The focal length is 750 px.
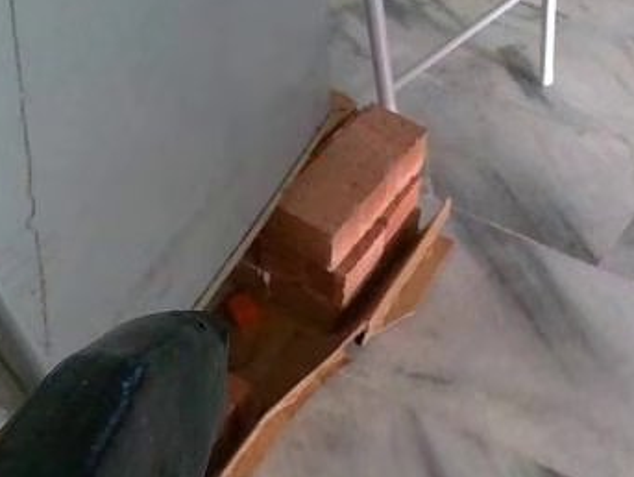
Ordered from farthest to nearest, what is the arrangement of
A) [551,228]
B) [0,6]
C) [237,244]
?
[551,228] → [237,244] → [0,6]

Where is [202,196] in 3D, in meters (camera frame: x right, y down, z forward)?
(-0.092, -0.033, 0.640)

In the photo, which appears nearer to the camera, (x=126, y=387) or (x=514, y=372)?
(x=126, y=387)

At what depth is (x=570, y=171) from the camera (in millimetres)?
1103

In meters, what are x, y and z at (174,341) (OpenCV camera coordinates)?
(-0.015, 0.011, 0.085)

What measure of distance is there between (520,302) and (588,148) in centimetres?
32.8

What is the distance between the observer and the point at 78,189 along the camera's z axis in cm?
48.9

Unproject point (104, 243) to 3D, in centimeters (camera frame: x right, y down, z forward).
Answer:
(-14.2, 0.4, 53.2)

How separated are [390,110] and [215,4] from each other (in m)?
0.405

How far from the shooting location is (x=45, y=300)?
0.499 metres

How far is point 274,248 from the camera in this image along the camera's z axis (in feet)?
2.801

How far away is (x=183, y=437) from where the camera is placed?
8.5 centimetres

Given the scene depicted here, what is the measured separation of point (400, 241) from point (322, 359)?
18.4cm

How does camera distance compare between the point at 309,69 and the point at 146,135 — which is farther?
the point at 309,69

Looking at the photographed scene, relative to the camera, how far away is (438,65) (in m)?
1.251

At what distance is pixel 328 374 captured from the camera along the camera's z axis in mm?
879

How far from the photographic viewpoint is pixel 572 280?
0.973 meters

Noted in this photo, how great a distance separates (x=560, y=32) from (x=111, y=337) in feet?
4.508

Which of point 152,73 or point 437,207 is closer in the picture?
point 152,73

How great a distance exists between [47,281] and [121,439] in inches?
17.79

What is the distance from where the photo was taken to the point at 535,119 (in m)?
1.172

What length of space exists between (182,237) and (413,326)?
15.52 inches

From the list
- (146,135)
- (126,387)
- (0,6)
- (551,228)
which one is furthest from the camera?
(551,228)
